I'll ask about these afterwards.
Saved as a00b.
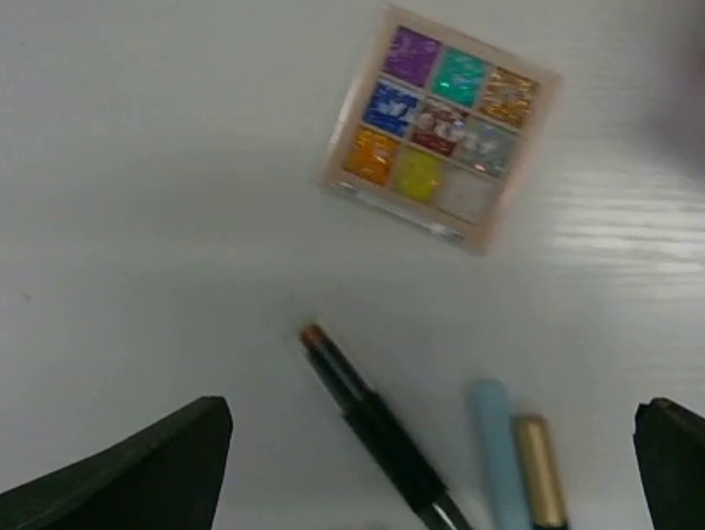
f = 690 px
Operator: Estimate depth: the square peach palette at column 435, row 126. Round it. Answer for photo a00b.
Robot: 0.26 m, roughly.
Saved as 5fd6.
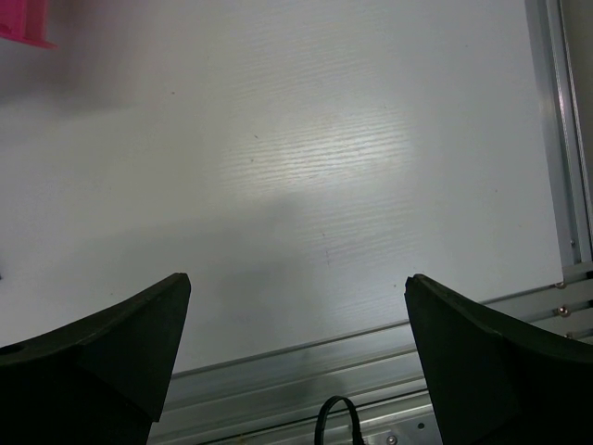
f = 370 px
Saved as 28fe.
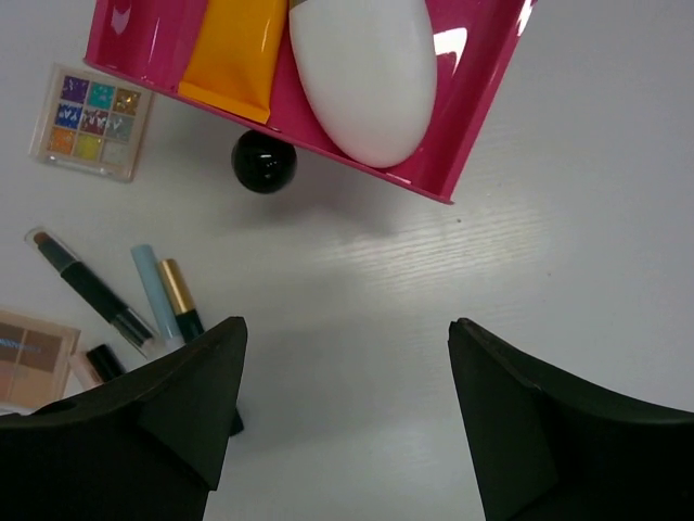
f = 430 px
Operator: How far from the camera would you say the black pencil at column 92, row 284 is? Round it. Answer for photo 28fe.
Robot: 0.30 m.
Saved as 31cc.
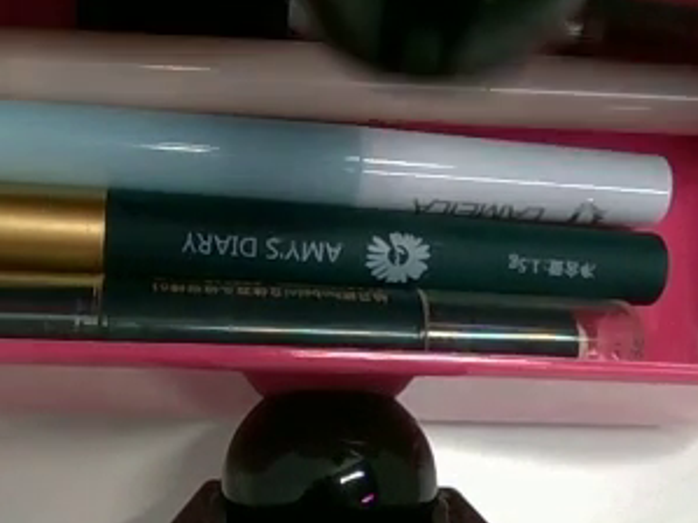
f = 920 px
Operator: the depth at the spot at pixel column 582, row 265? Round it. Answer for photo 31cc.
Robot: 0.15 m or so.
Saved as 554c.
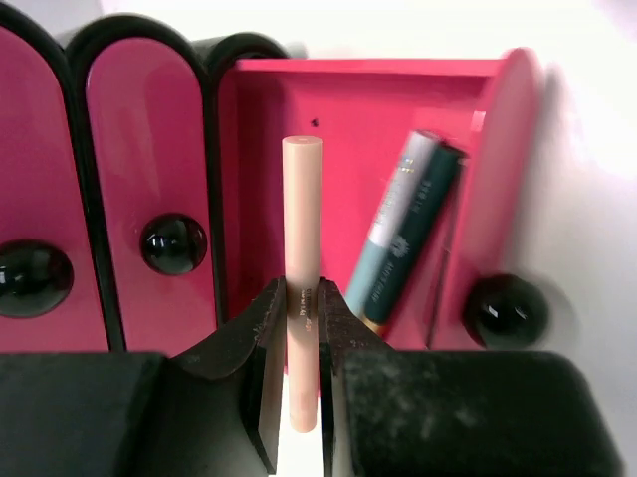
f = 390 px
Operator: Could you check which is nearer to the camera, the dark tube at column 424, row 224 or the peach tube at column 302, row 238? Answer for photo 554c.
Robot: The peach tube, I think.
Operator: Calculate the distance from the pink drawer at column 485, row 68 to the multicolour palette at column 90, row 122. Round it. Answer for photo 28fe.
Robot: 0.28 m
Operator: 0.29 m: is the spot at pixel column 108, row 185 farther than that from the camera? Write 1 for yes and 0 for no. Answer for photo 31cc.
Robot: 0
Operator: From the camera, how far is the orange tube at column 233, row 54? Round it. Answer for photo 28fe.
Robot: The orange tube at column 233, row 54 sits about 0.20 m away.
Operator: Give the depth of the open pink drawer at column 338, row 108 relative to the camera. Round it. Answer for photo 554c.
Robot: Maybe 0.20 m.
